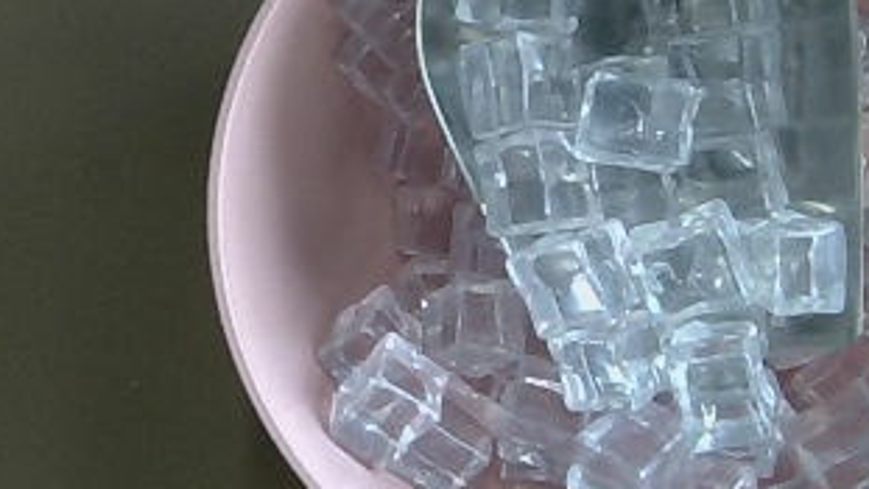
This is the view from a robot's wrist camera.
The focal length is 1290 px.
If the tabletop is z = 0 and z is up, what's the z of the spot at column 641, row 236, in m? Its height is 0.088 m.
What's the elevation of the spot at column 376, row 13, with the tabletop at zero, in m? It's 0.064 m up.
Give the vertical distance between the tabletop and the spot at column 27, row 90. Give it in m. Its height is 0.000 m.
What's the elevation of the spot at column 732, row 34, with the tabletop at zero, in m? Its height is 0.091 m.
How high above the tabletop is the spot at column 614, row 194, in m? Its height is 0.086 m.
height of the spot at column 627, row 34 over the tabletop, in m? Its height is 0.085 m.
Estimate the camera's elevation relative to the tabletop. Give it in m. The camera is at 0.399 m.
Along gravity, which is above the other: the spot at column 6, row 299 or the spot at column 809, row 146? The spot at column 809, row 146 is higher.
